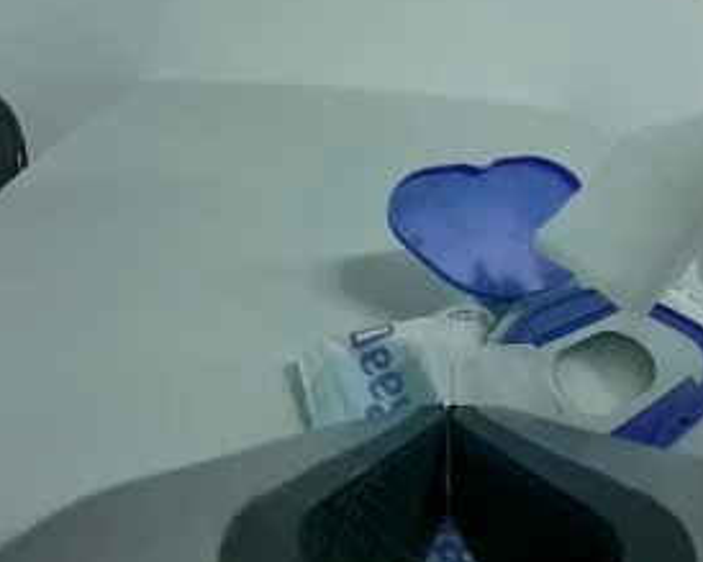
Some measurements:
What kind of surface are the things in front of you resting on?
A plain, pale tabletop
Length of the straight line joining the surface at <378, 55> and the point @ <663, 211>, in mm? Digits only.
753
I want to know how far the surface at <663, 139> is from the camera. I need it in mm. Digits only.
88
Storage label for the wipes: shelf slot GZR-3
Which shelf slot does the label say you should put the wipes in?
GZR-3
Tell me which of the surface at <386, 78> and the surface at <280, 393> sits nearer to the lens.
surface at <280, 393>
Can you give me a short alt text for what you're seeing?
An opened pack of wipes with its blue lid flipped up, lying on a pale surface in front of a gripper.
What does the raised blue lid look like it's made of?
It looks like it's made of translucent blue plastic.
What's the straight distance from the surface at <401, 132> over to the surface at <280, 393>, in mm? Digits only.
412
